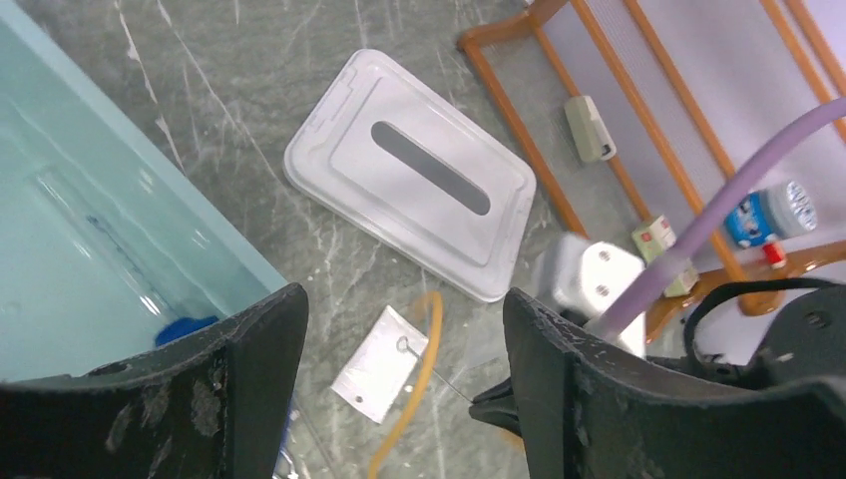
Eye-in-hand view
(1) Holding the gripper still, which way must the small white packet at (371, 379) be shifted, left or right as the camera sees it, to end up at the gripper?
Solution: Right.
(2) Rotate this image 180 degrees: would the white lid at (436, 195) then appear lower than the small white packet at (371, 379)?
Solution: Yes.
